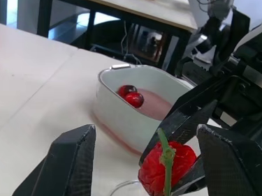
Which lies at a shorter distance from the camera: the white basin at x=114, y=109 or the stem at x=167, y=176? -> stem
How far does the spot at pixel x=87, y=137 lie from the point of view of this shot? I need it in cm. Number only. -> 8.3
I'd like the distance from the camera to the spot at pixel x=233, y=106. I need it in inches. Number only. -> 5.9
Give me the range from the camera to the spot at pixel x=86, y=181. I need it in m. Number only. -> 0.076
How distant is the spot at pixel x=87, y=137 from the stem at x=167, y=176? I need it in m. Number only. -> 0.039
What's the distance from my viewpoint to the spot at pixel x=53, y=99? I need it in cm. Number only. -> 46.5
